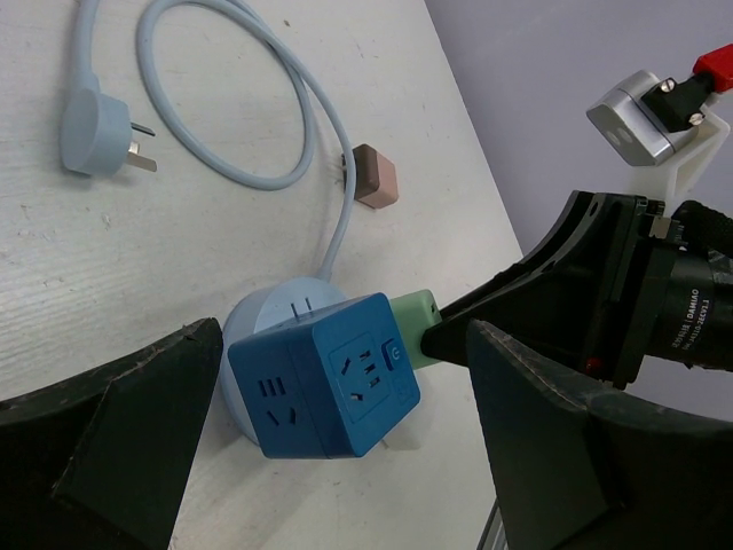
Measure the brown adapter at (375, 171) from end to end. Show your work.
Real size ≈ 5.1 cm
Opposite edges: (374, 150), (377, 209)
Apparent size = √((377 - 374)² + (209 - 150)²) = 59 px
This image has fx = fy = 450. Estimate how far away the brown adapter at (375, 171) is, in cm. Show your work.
Distance from the camera = focal length × real size / apparent size = 450 × 5.1 / 59 = 38.9 cm
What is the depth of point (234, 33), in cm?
32.0
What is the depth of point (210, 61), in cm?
29.5
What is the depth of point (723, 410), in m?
0.699
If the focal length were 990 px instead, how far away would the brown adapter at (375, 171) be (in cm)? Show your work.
Distance from the camera = focal length × real size / apparent size = 990 × 5.1 / 59 = 85.6 cm
